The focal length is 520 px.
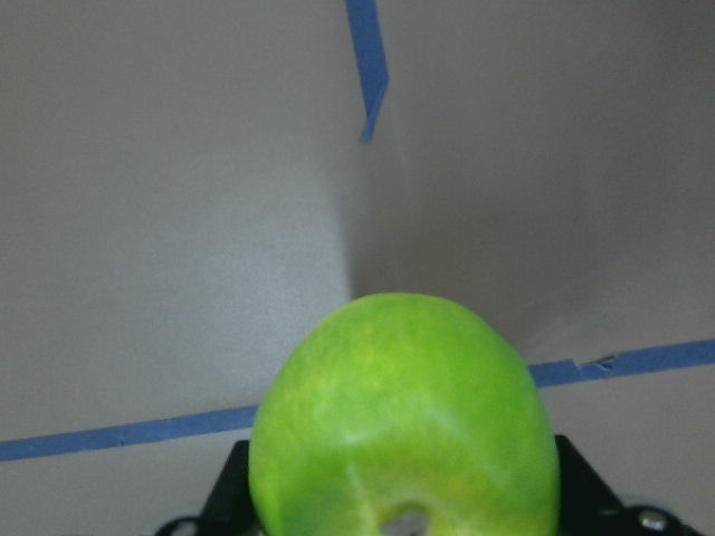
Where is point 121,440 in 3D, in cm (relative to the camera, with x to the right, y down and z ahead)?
(-10.5, 7.6, 22.8)

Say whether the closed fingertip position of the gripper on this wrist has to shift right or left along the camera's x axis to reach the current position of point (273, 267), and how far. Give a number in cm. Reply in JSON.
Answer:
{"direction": "left", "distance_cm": 4.5}

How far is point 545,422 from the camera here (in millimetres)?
123

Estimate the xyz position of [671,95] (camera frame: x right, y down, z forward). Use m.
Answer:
(0.101, -0.056, 0.168)

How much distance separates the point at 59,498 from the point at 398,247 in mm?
198

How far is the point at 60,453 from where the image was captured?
234mm

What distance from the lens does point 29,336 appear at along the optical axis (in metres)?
0.220

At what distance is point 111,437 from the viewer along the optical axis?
22.8 centimetres

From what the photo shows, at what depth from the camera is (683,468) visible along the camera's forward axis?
0.200 meters

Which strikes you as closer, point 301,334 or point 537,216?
point 537,216

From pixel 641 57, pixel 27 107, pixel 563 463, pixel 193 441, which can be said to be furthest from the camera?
pixel 193 441

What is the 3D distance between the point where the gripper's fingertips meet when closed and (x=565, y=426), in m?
0.079

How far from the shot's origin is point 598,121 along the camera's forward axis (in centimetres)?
17.3

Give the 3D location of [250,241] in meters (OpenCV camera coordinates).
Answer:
(-0.041, -0.010, 0.198)

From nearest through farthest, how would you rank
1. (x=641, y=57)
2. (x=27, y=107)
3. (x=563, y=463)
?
(x=563, y=463) → (x=641, y=57) → (x=27, y=107)

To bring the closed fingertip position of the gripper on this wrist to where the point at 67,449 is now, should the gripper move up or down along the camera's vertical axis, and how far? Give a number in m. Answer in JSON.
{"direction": "down", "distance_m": 0.024}

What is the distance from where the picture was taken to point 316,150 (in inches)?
7.33

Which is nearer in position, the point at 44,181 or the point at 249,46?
the point at 249,46

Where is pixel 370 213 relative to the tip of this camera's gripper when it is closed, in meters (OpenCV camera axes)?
(-0.008, -0.077, 0.029)

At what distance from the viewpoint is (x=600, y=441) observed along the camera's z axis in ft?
0.659

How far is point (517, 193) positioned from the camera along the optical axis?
0.182 m

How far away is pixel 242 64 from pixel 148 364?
4.97 inches

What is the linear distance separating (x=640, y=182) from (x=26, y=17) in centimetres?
22.5

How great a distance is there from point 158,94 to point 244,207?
5.0cm

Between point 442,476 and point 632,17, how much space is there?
0.152 meters

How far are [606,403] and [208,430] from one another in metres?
0.161

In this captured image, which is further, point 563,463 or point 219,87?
point 219,87
